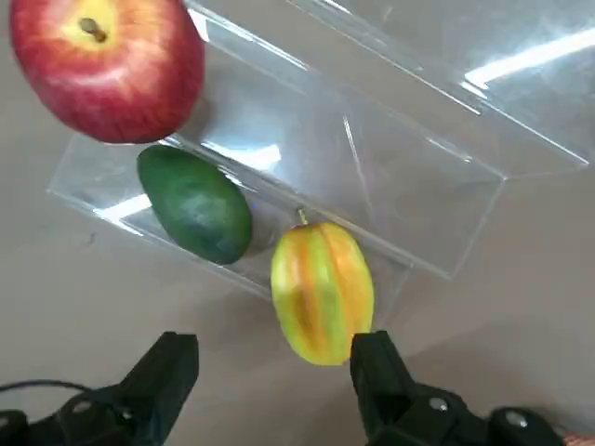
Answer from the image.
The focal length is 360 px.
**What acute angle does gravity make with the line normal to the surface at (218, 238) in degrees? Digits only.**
19

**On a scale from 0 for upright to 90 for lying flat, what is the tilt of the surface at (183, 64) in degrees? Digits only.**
23

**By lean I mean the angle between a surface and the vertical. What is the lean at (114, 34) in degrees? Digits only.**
81

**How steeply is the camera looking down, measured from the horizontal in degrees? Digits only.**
83

